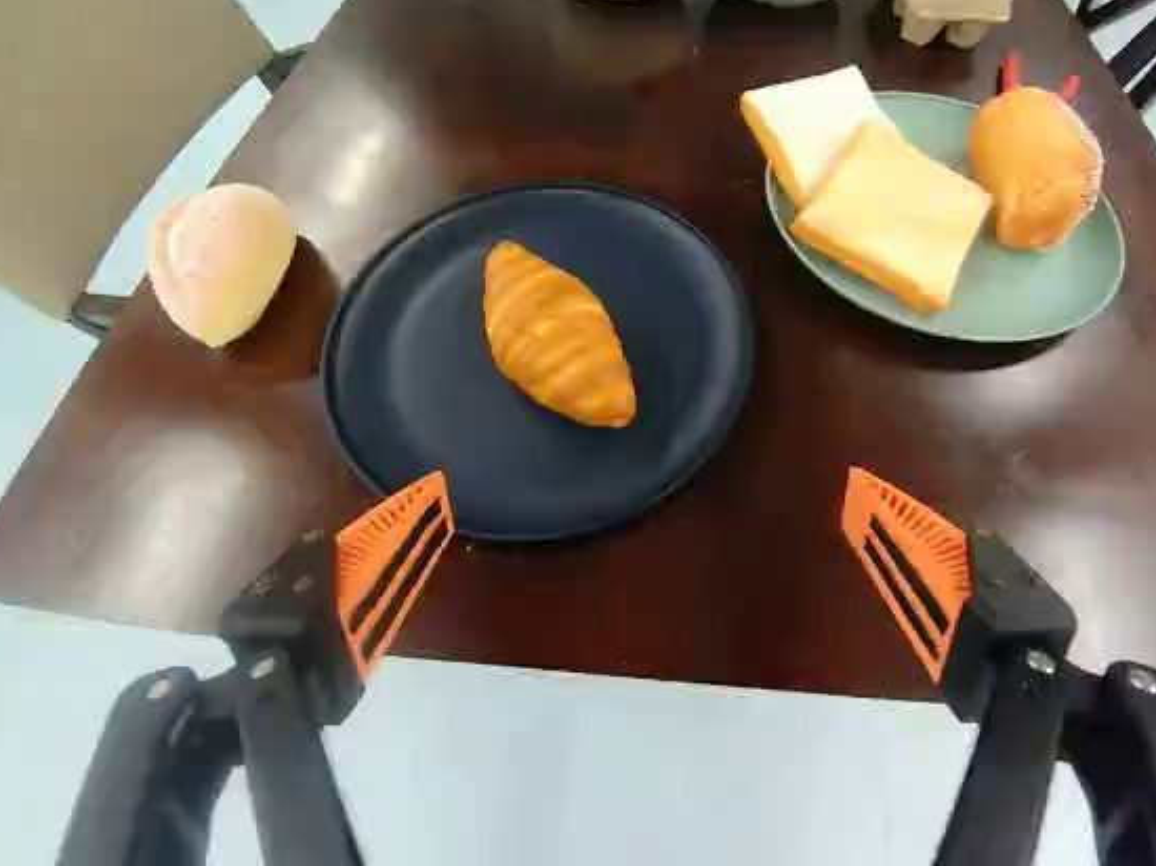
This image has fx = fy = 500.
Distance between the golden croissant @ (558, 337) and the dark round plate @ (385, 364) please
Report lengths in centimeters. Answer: Around 11.7 centimeters.
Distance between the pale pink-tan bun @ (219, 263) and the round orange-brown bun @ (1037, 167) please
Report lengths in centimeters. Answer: Around 52.5 centimeters.
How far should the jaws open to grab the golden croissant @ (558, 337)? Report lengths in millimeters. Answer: Around 68 millimeters across.
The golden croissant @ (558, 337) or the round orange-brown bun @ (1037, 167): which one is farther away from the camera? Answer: The farther one is the round orange-brown bun.
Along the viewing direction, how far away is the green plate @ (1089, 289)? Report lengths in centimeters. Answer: It's roughly 33.5 centimeters from the lens.
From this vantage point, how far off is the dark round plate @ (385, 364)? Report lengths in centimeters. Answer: Approximately 30.2 centimeters.
